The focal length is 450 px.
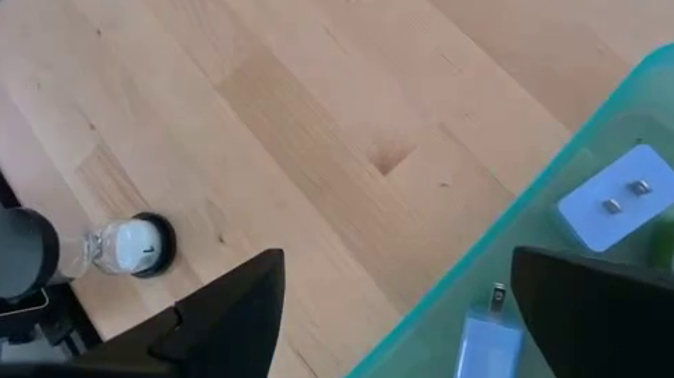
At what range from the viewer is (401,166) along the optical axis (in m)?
0.275

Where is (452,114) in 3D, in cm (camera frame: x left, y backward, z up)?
(-7.0, -26.7, 4.5)

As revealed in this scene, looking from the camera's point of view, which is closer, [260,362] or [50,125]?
[260,362]

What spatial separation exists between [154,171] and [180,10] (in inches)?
4.78

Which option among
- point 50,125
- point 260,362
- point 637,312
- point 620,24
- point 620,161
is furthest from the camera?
point 50,125

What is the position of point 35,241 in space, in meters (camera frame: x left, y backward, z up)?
(0.151, -0.233, -0.027)

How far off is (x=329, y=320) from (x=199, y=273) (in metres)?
0.099

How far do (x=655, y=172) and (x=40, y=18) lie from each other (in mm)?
456

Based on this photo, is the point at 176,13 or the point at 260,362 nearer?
the point at 260,362

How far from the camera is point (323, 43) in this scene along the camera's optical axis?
0.985 ft

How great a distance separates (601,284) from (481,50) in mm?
221

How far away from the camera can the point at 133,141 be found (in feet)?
1.132

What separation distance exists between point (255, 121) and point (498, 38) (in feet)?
0.540

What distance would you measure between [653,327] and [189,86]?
1.068 feet

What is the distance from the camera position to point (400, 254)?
10.63 inches

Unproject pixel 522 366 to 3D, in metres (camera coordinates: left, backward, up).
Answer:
(-0.102, -0.241, -0.098)

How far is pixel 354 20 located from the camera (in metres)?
0.295

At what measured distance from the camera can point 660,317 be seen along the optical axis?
0.060 m

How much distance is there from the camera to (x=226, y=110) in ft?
1.051

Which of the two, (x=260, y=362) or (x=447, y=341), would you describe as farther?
(x=447, y=341)

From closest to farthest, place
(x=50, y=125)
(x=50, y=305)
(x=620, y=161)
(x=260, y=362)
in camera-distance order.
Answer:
(x=260, y=362), (x=620, y=161), (x=50, y=305), (x=50, y=125)

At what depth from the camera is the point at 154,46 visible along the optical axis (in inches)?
13.67

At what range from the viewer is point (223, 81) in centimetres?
32.3
